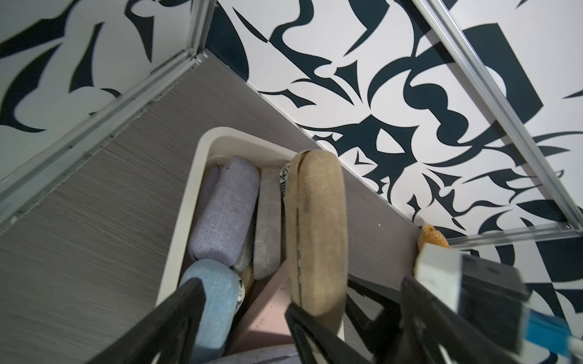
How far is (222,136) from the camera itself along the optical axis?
0.923 feet

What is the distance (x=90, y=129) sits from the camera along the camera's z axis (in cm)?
36.5

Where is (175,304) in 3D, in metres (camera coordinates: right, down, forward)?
(-0.046, 0.046, 0.077)

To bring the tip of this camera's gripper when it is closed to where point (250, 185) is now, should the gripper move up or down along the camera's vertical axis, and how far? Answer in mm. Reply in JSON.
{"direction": "up", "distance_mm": 36}

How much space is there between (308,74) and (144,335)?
0.574 m

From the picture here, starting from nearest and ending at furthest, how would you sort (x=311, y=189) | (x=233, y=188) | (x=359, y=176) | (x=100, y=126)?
(x=311, y=189) → (x=233, y=188) → (x=100, y=126) → (x=359, y=176)

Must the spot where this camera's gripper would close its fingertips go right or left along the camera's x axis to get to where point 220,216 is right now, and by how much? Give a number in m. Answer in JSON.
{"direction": "left", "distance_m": 0.092}

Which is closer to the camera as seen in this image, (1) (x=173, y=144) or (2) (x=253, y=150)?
(2) (x=253, y=150)

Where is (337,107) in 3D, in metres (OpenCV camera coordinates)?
(0.118, -0.184, 0.597)

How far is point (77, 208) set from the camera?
298 mm

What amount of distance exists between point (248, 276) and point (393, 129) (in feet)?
1.792

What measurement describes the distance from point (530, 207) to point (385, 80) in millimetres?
669

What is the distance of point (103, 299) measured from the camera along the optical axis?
0.921ft

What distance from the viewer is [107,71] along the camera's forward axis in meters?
0.356

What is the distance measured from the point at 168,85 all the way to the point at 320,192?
47.0 cm

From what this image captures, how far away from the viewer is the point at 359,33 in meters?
0.456

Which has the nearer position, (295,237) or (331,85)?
(295,237)

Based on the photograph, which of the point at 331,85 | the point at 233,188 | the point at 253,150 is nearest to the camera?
the point at 233,188

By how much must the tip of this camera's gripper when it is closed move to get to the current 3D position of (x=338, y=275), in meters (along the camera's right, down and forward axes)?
(0.033, 0.024, 0.066)

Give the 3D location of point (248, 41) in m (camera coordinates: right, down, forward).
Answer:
(-0.123, -0.319, 0.520)

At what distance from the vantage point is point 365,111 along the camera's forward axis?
0.586 m

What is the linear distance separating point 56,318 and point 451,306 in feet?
1.373

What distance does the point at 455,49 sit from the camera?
406 millimetres

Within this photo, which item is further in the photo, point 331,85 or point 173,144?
point 331,85

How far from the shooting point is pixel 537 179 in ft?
1.958

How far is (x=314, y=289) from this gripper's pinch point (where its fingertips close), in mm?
63

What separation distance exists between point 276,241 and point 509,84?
1.887 feet
